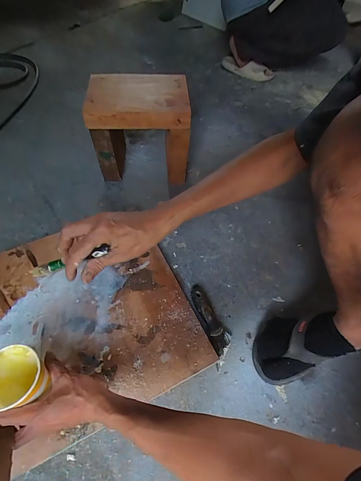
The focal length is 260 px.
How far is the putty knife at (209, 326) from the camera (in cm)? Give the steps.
Edges: (193, 285), (227, 351)
True span across the view ≈ 15.6 cm
Span in the image = √((227 − 193)² + (351 − 285)²) = 74 px
Depth = focal length × true span ÷ span in the image = 260 × 15.6 ÷ 74 = 54.8 cm
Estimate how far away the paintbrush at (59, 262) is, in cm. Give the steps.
Edges: (32, 273), (110, 247)
True span across the view ≈ 11.9 cm
Span in the image = √((110 − 32)² + (273 − 247)²) = 82 px
Depth = focal length × true span ÷ span in the image = 260 × 11.9 ÷ 82 = 37.7 cm
